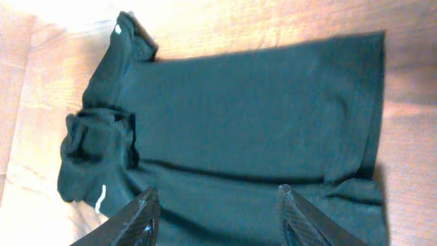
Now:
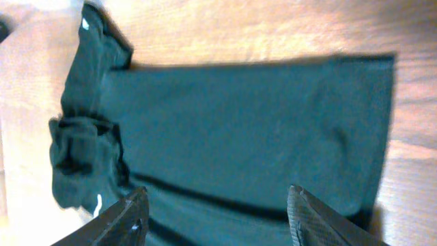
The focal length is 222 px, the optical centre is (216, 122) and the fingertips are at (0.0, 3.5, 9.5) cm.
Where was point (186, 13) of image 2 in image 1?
[208, 16]
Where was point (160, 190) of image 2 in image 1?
[168, 171]
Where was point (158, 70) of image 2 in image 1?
[179, 62]
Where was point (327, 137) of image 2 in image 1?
[330, 104]
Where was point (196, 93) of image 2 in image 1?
[213, 77]
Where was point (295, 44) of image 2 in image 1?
[301, 31]
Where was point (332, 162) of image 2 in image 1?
[335, 126]
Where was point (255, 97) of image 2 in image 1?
[266, 76]
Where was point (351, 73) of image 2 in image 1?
[348, 48]
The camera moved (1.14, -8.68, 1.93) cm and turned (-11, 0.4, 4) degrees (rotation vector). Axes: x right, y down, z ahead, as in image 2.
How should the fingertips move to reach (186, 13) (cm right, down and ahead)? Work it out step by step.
Same point in image 1: (208, 16)
Lens distortion: small
Without the rotation = (208, 16) rotated by (11, -0.4, -4) degrees = (195, -41)
Parallax in y = -41 - 13 = -54 px
Pixels from centre = -41 - 122 = -163 px
Depth = (focal length · move down - pixels from centre · move ahead) / parallax = (222 · (-8.68) - (-163) · 1.93) / (-54) = (-1926.96 - (-314.59)) / (-54) = -1612.37 / (-54) = 29.9 cm
Right of the camera = (x - centre x) · depth / focal length = (186 - 216) · 29.9 / 222 = -4.0 cm
Down from the camera = (y - centre y) · depth / focal length = (13 - 122) · 29.9 / 222 = -14.7 cm
Offset = (right, down, depth) - fingertips = (-4.0, -14.7, 29.9) - (0.0, 3.5, 9.5) = (-4.0, -18.2, 20.4) cm
Between the fingers? no
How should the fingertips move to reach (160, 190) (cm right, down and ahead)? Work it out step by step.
Same point in image 1: (168, 171)
Lens distortion: small
Without the rotation = (168, 171) rotated by (11, -0.4, -4) degrees = (170, 131)
Parallax in y = 131 - 190 = -59 px
Pixels from centre = 131 - 122 = 9 px
Depth = (focal length · move down - pixels from centre · move ahead) / parallax = (222 · (-8.68) - 9 · 1.93) / (-59) = (-1926.96 - 17.37) / (-59) = -1944.33 / (-59) = 33.0 cm
Right of the camera = (x - centre x) · depth / focal length = (160 - 216) · 33.0 / 222 = -8.3 cm
Down from the camera = (y - centre y) · depth / focal length = (190 - 122) · 33.0 / 222 = 10.1 cm
Offset = (right, down, depth) - fingertips = (-8.3, 10.1, 33.0) - (0.0, 3.5, 9.5) = (-8.3, 6.6, 23.5) cm
Between the fingers? no
